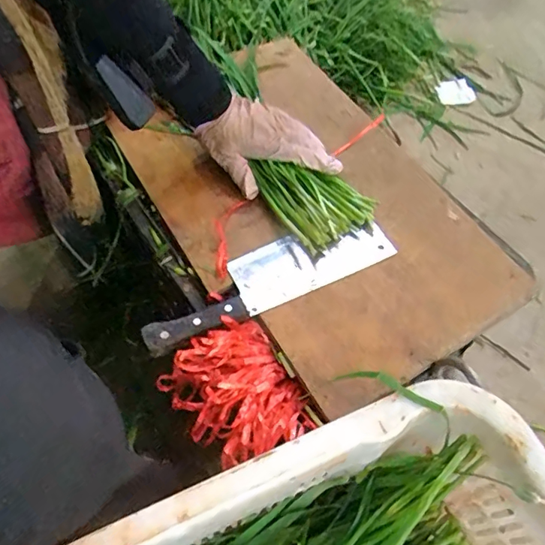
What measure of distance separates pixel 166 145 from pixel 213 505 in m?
0.419

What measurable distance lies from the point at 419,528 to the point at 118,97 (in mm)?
478

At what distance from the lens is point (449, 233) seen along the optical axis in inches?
20.64

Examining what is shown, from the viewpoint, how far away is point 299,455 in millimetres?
338

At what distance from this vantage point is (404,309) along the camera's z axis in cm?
47.0

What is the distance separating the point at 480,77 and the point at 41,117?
987 millimetres

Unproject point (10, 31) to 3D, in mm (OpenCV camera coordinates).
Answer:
(-236, -217, 444)

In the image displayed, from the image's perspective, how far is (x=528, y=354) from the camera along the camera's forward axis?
2.479 feet

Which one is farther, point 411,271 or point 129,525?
point 411,271

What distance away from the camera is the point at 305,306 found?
0.474m

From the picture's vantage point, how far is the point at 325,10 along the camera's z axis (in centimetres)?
105.0

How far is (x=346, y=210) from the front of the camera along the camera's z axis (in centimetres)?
51.2

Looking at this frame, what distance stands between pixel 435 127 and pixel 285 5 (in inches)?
15.87

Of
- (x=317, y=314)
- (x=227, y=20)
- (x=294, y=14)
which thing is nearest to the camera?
(x=317, y=314)

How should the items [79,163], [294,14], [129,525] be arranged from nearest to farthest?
[129,525]
[79,163]
[294,14]

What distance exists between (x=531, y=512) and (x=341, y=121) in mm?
461

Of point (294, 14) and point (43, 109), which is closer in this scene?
point (43, 109)

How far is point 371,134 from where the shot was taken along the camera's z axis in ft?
1.966

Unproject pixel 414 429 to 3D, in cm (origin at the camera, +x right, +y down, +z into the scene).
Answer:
(11.6, 12.9, 39.1)

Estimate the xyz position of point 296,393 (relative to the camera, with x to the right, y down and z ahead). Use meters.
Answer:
(0.021, 0.109, 0.434)

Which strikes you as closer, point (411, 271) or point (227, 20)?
point (411, 271)

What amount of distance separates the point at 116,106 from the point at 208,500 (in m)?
0.365

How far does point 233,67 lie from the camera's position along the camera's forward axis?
24.99 inches
